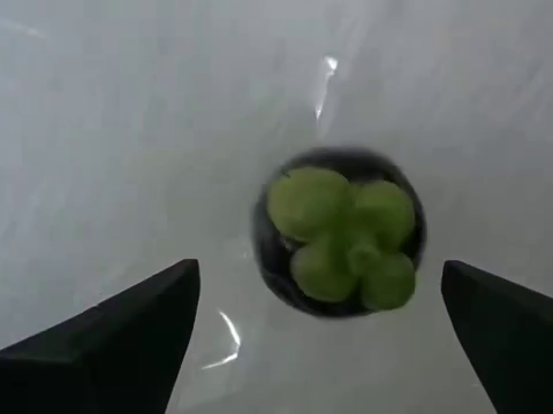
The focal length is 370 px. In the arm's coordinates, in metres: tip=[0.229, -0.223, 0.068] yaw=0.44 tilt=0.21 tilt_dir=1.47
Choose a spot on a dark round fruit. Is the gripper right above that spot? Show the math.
Dark round fruit: pixel (338, 244)
Spot straight below the gripper: (310, 253)
Gap right in the picture ~ 0.010 m
Gap up in the picture ~ 0.003 m
Picture right, in the arm's axes = (cos(yaw), sin(yaw)) = (cos(0.44), sin(0.44)) = (0.905, 0.426)
Picture up, in the arm's axes = (-sin(yaw), cos(yaw)) = (-0.426, 0.905)
Move = gap right * picture right + gap up * picture up = 0.010 * (0.905, 0.426) + 0.003 * (-0.426, 0.905) = (0.008, 0.007) m
Goal = tip + move = (0.229, -0.223) + (0.008, 0.007) = (0.237, -0.216) m
Length of the move = sqrt(0.008**2 + 0.007**2) = 0.011 m
Lined up (within 0.02 m)? 0.011 < 0.02, so yes
